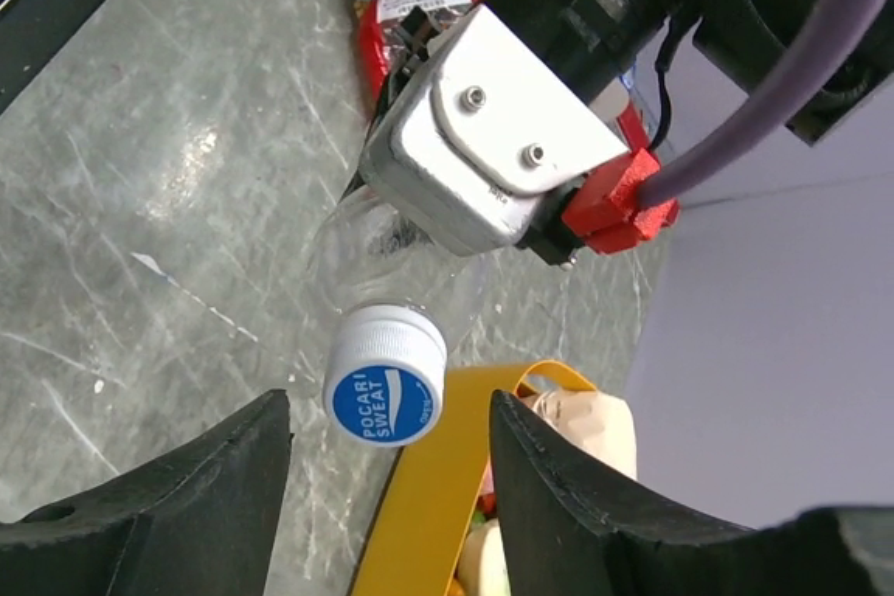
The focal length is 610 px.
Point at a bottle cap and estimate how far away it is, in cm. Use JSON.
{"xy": [385, 376], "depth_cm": 14.4}
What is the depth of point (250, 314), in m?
0.461
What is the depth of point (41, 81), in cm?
36.9
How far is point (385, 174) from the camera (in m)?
0.147
